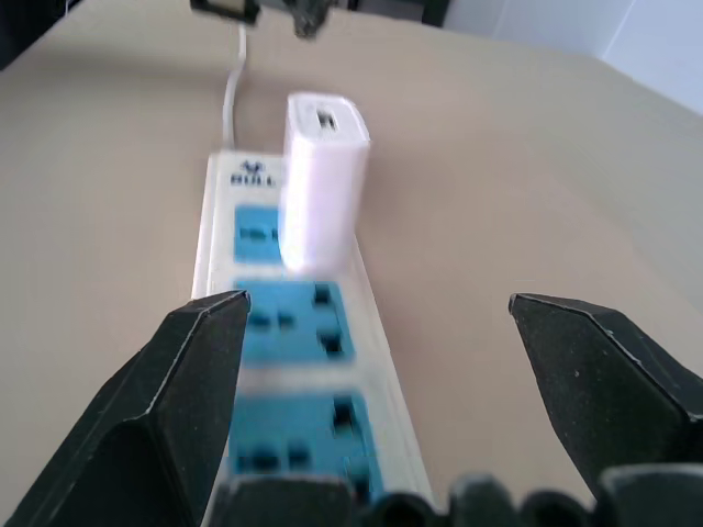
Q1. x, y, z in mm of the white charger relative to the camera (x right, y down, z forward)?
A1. (-6, -37, 135)

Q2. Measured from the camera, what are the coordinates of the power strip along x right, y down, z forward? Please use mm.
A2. (-14, 34, 132)

